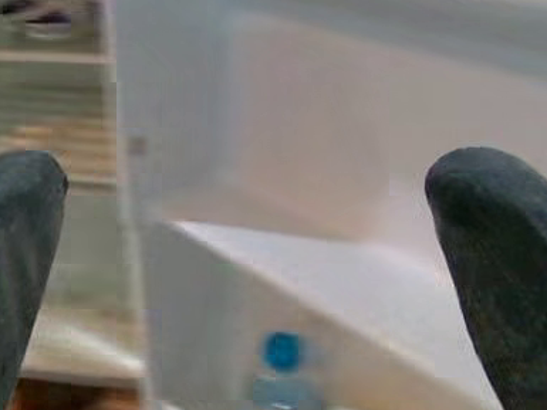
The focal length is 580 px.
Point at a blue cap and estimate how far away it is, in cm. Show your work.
Location: (282, 345)
Opposite edges: (283, 332), (283, 370)
Span in pixels = 370 − 332 = 38 px
Actual span ≈ 3.0 cm
Distance = focal length × actual span / span in pixels = 580 × 3.0 / 38 = 45.8 cm
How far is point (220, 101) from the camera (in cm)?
42.1
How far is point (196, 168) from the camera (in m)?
0.43
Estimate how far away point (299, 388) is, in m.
0.46
